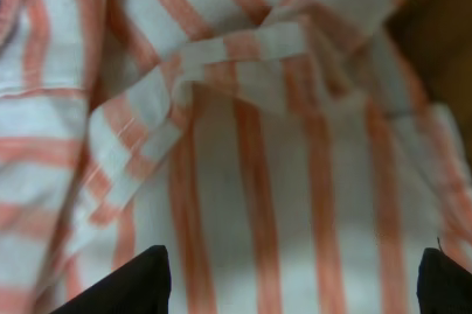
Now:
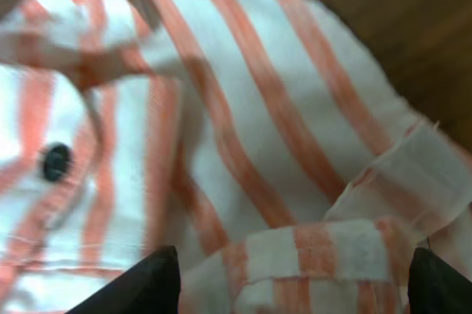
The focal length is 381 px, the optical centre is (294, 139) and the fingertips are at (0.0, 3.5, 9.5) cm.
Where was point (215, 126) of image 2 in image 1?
out of view
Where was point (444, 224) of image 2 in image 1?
[361, 41]
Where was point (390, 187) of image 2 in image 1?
[313, 4]
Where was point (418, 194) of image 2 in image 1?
[338, 11]
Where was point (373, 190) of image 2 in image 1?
[297, 8]
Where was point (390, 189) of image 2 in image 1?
[313, 7]
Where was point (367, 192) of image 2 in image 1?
[292, 10]
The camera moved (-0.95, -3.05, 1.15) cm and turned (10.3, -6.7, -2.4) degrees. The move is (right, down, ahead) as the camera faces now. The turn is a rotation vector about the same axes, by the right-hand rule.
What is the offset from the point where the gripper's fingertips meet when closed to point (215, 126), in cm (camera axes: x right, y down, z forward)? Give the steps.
In image 1: out of view, so can't triangulate
Estimated depth ≈ 14.0 cm
Right of the camera = (x − centre x) × depth ÷ focal length = (215 − 294) × 14.0 ÷ 381 = -2.9 cm
Down from the camera = (y − centre y) × depth ÷ focal length = (126 − 139) × 14.0 ÷ 381 = -0.5 cm
From the fingertips = (right, down, depth) − fingertips = (-2.9, -0.5, 14.0) − (0.0, 3.5, 9.5) = (-2.9, -4.0, 4.5) cm
Is that point where the fingertips would close? no
